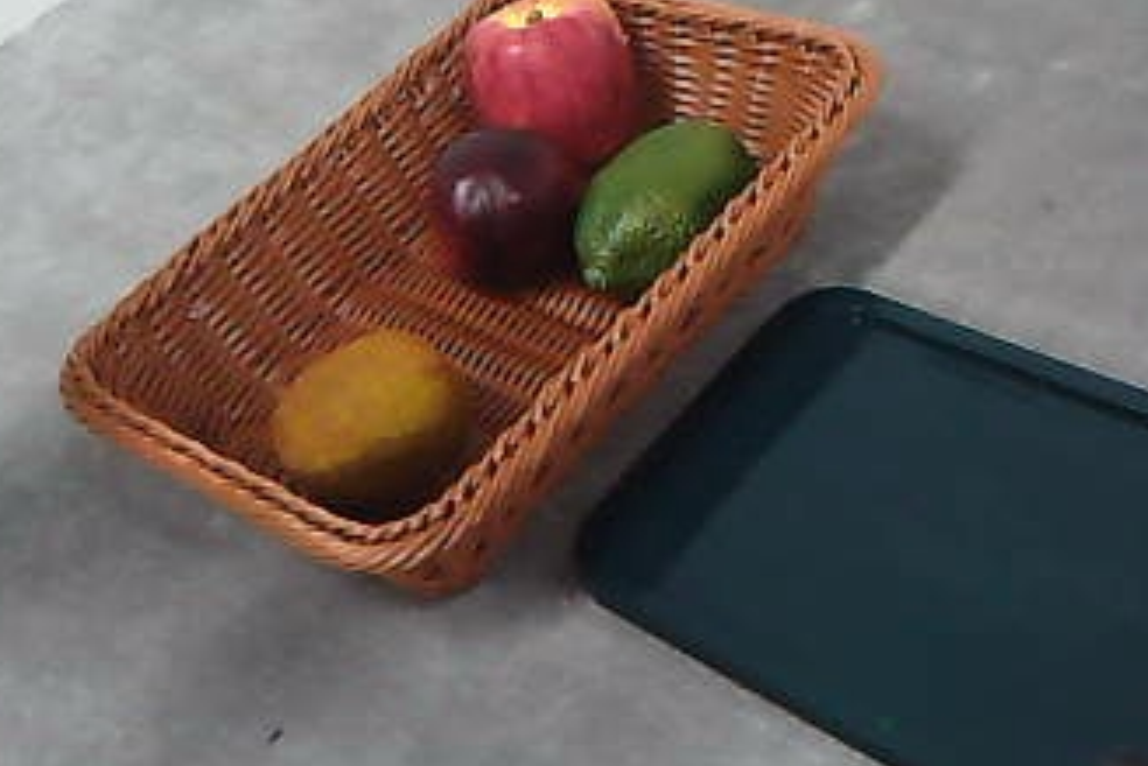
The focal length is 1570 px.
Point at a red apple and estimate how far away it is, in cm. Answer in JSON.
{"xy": [551, 54], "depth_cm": 61.6}
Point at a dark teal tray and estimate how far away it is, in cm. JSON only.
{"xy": [985, 557], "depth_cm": 49.8}
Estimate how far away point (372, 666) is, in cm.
52.5
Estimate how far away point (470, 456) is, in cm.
56.3
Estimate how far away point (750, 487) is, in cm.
53.8
